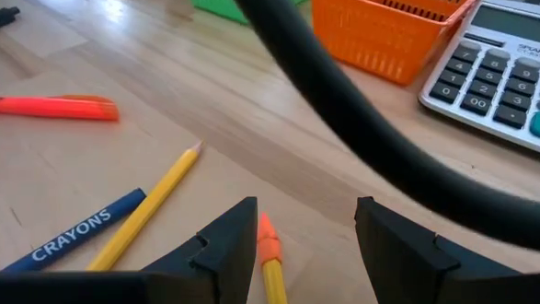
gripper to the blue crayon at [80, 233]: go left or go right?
Left.
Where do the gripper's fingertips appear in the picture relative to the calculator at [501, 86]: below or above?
Below.
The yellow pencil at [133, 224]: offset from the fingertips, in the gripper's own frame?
Left by 8cm, down by 2cm, forward by 2cm.
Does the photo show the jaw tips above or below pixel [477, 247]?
Above.
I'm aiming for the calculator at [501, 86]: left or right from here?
Right.
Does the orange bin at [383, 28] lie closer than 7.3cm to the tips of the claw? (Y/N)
N.
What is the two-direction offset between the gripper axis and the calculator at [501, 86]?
Right by 15cm, up by 3cm.
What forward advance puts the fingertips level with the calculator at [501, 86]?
13cm.
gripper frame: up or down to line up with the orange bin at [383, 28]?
Up.
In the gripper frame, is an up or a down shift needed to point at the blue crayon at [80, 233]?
Down.
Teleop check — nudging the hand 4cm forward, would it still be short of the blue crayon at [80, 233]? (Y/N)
N.
